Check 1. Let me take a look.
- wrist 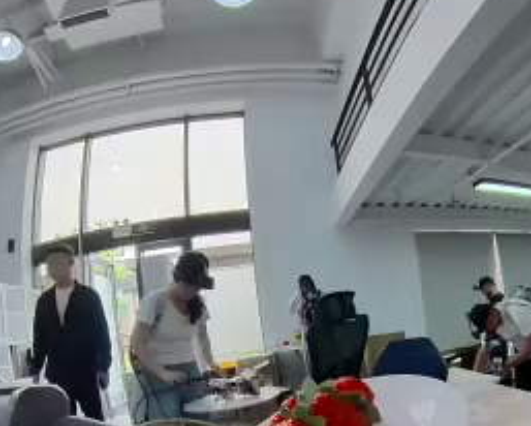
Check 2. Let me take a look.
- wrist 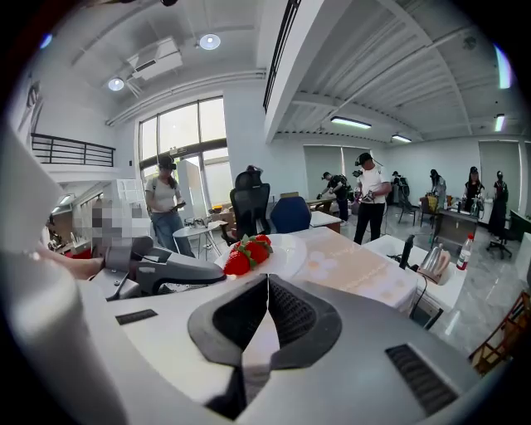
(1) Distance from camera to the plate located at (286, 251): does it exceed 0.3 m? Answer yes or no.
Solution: No.
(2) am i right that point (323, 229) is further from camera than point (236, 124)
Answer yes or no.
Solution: No.
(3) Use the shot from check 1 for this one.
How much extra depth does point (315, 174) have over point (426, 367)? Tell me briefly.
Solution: 3.4 m behind.
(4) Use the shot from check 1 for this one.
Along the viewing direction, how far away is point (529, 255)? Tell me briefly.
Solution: Around 4.3 m.
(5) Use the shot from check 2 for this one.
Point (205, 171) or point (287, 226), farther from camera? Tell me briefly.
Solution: That's point (205, 171).
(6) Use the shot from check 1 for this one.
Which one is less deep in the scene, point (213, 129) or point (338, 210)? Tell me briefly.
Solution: Point (338, 210).
